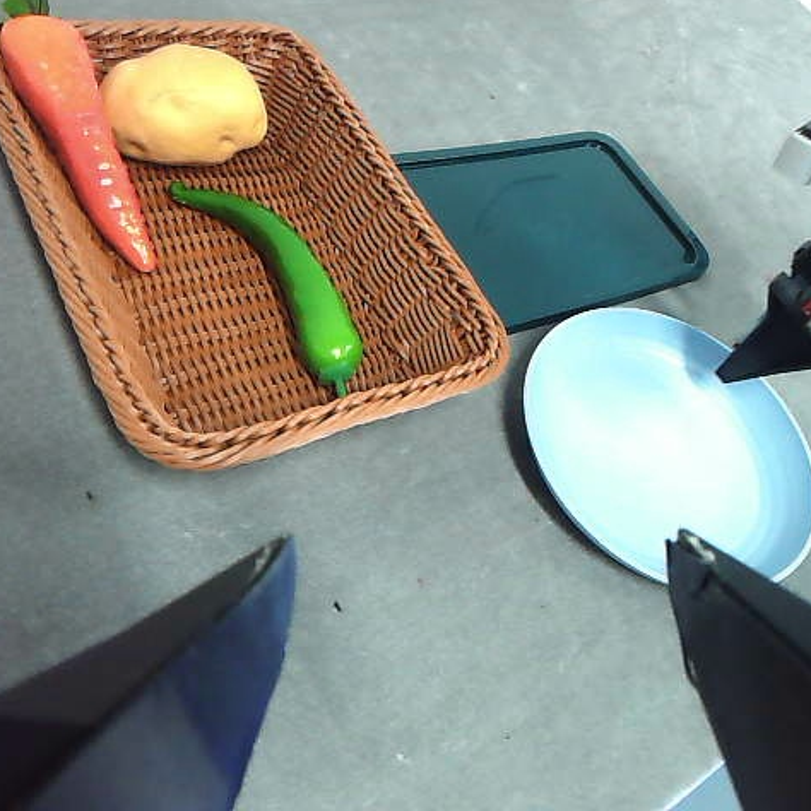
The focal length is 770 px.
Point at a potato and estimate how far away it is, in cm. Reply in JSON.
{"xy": [185, 105], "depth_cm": 42.7}
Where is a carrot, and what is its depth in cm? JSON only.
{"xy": [45, 50], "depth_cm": 39.4}
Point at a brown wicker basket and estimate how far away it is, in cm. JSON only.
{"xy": [204, 382], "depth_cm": 39.4}
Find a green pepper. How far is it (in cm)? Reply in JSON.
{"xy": [329, 336], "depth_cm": 39.8}
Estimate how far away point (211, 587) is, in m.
0.107
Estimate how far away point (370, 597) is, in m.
0.374
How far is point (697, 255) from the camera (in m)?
0.614
